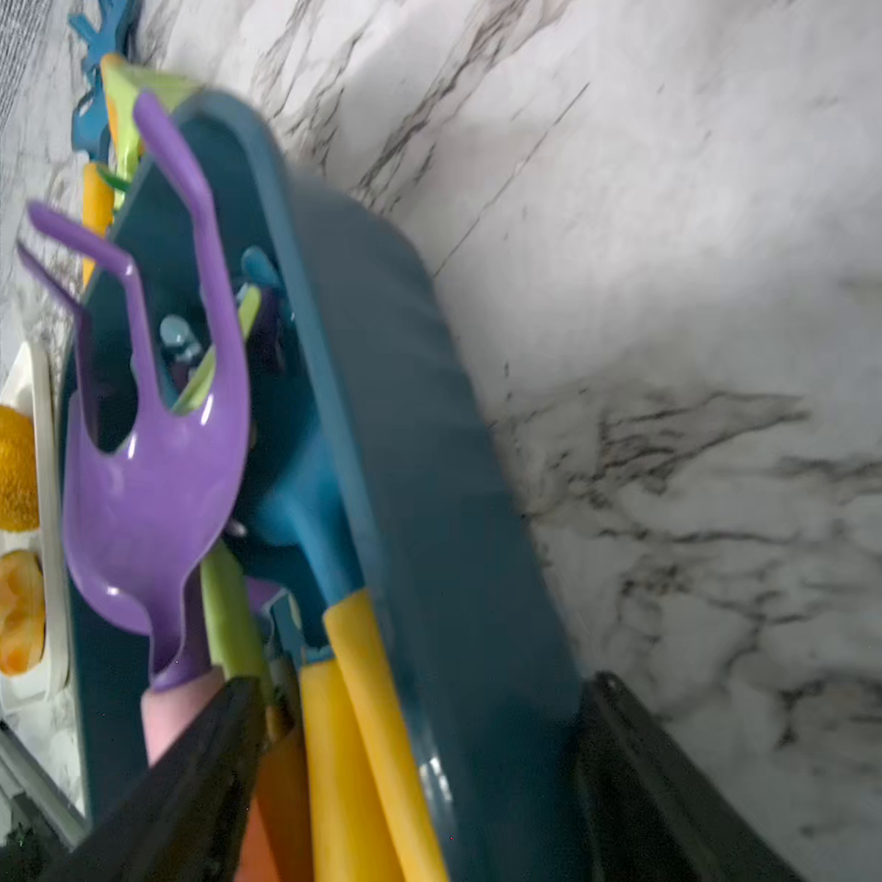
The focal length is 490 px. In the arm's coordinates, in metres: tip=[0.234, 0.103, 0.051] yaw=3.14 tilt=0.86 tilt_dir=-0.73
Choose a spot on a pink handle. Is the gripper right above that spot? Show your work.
Pink handle: pixel (170, 708)
Spot straight below the gripper: (535, 646)
Offset right in the image ~ -0.051 m
Offset up in the image ~ -0.007 m
Image right, in the arm's axes = (cos(yaw), sin(yaw)) = (cos(3.14), sin(3.14)) = (-1.000, 0.002)
Image up, in the arm's axes = (-sin(yaw), cos(yaw)) = (-0.002, -1.000)
Move = offset right * image right + offset up * image up = -0.051 * (-1.000, 0.002) + (-0.007) * (-0.002, -1.000) = (0.051, 0.007) m
New position = tip + move = (0.234, 0.103) + (0.051, 0.007) = (0.285, 0.110) m
Distance to move = sqrt(0.051**2 + 0.007**2) = 0.051 m
Lined up (within 0.02 m)? 0.051 >= 0.02, so no
